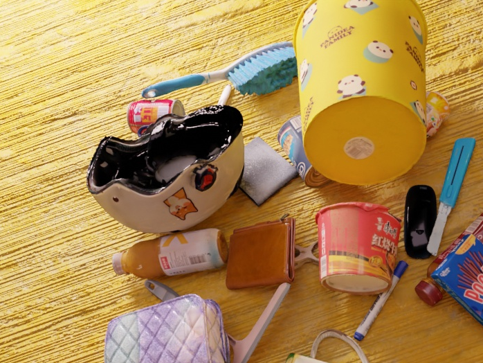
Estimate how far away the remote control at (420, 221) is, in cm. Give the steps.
Opposite edges: (423, 184), (415, 258)
Actual size across the line of sight ≈ 12.1 cm
Size in pixels = √((423 - 415)² + (258 - 184)²) = 74 px
Focal length ≈ 630 px
Depth = focal length · actual size / size in pixels = 630 · 12.1 / 74 = 103.0 cm
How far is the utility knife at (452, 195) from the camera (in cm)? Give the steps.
Opposite edges: (466, 137), (433, 255)
Actual size across the line of sight ≈ 19.9 cm
Size in pixels = √((466 - 433)² + (255 - 137)²) = 123 px
Depth = focal length · actual size / size in pixels = 630 · 19.9 / 123 = 101.9 cm
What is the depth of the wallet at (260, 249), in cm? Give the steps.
Opposite edges: (260, 223), (260, 286)
Actual size across the line of sight ≈ 10.1 cm
Size in pixels = 286 - 223 = 63 px
Depth = focal length · actual size / size in pixels = 630 · 10.1 / 63 = 101.0 cm
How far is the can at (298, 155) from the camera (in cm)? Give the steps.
Opposite edges: (287, 120), (319, 187)
Actual size across the line of sight ≈ 12.9 cm
Size in pixels = √((319 - 287)² + (187 - 120)²) = 74 px
Depth = focal length · actual size / size in pixels = 630 · 12.9 / 74 = 109.8 cm
